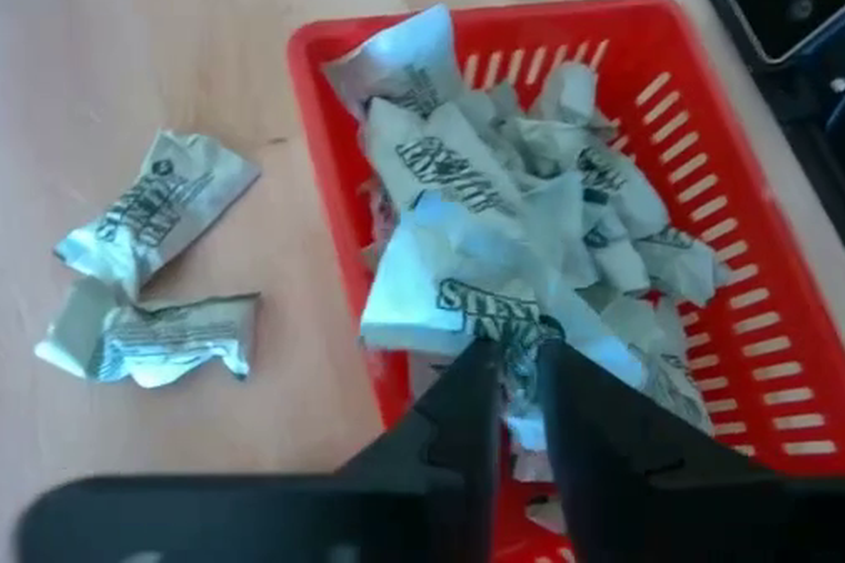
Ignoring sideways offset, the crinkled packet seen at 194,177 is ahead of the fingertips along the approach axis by 2.5 in.
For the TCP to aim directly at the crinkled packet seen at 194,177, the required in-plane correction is 3.7 in left and 1.0 in up.
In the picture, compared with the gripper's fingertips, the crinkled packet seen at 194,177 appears higher.
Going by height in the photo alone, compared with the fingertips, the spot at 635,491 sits lower.
